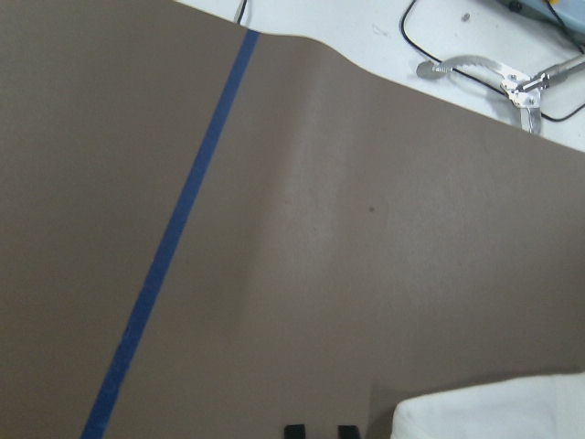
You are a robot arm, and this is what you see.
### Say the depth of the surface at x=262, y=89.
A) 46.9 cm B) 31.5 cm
B

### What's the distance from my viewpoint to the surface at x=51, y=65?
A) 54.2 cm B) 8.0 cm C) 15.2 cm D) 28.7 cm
D

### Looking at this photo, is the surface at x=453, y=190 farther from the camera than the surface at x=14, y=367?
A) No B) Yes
B

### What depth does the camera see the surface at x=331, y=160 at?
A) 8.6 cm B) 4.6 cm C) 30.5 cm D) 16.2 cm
C

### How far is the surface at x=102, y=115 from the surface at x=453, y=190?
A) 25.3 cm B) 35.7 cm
A

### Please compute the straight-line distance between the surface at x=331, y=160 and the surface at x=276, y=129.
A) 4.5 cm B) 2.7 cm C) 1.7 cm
A

